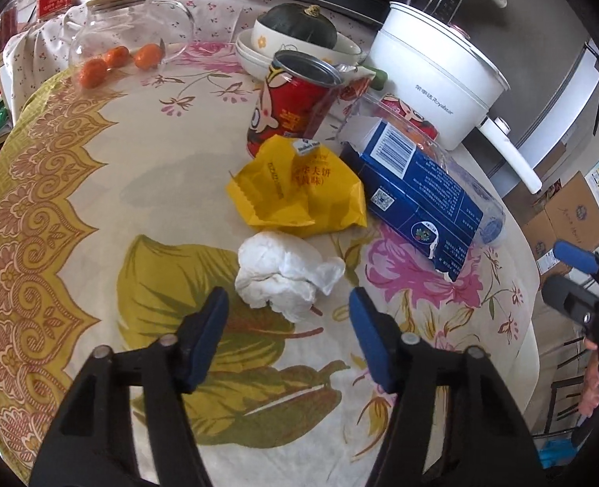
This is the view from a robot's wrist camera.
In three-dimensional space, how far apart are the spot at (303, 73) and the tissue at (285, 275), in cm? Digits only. 12.3
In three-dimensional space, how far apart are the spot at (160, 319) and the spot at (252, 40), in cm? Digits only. 31.3
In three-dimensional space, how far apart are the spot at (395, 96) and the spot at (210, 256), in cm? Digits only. 31.3
